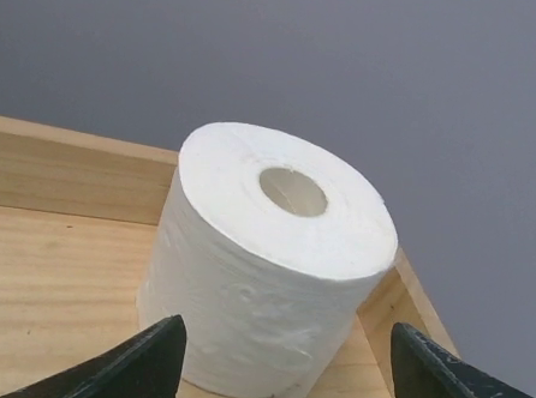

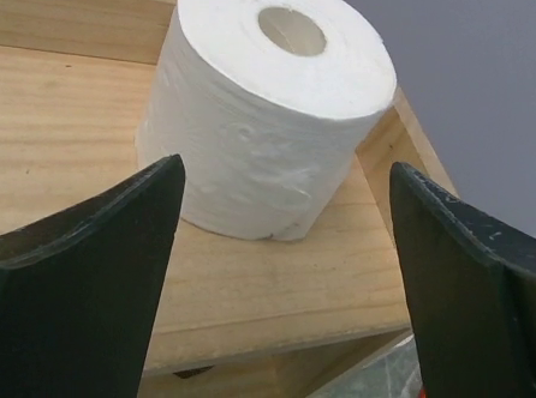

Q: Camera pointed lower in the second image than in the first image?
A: yes
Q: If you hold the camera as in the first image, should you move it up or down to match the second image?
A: down
